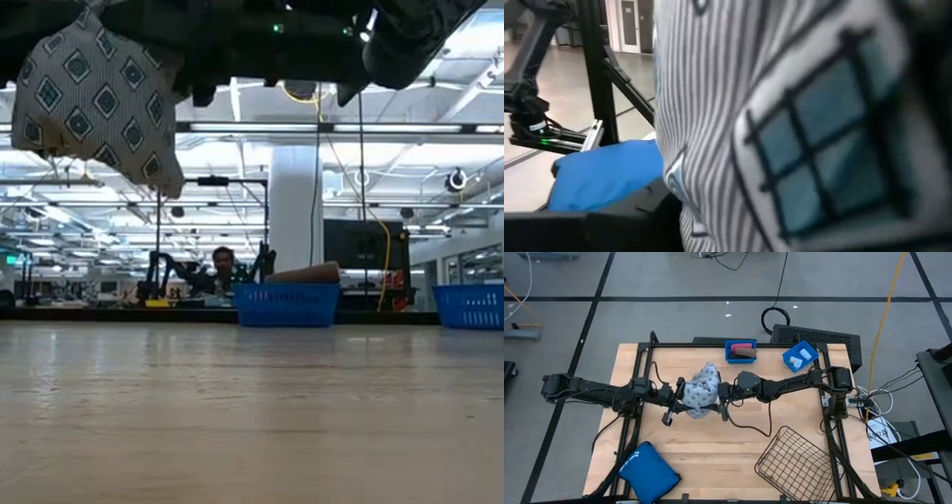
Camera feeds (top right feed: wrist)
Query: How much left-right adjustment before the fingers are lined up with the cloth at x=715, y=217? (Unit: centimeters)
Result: 1.4 centimeters left
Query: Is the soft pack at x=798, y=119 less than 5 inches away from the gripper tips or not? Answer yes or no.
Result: yes
